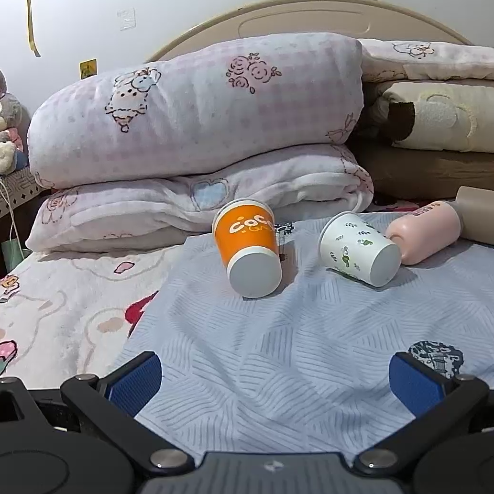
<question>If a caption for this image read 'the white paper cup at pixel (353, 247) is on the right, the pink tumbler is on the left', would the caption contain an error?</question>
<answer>Yes.</answer>
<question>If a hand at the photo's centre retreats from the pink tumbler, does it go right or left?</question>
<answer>Left.</answer>
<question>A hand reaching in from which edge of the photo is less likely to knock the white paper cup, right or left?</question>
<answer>Left.</answer>
